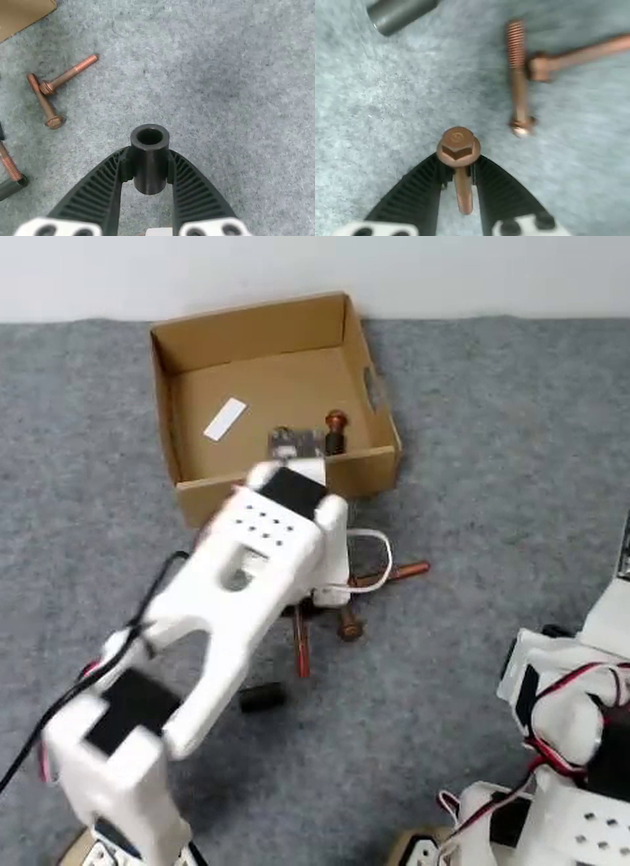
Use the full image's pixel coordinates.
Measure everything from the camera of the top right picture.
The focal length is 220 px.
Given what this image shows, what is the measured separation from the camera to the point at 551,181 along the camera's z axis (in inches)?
7.70

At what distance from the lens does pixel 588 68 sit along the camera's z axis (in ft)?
0.492

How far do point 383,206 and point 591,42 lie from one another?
148 millimetres

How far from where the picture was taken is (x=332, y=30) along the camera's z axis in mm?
136

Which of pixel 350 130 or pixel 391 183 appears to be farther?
pixel 391 183

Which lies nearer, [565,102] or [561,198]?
[565,102]

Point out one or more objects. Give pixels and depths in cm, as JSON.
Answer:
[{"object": "copper bolt", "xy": [458, 148], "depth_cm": 11.1}, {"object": "grey desk", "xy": [389, 97], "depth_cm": 15.8}]

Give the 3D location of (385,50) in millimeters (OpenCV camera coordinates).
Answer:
(-55, -43, 143)

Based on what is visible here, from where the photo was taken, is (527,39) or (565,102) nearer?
(527,39)

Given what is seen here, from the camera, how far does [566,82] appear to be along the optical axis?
15.4 centimetres

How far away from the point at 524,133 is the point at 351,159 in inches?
5.48

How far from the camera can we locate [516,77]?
5.59 inches

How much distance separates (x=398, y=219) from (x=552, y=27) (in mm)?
132

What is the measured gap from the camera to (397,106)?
161 millimetres

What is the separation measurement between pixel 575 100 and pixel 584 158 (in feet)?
0.182

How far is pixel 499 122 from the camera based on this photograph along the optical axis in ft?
0.552

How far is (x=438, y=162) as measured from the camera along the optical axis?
0.383 feet

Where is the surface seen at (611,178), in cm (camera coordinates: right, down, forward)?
(12.3, 5.3, 19.5)
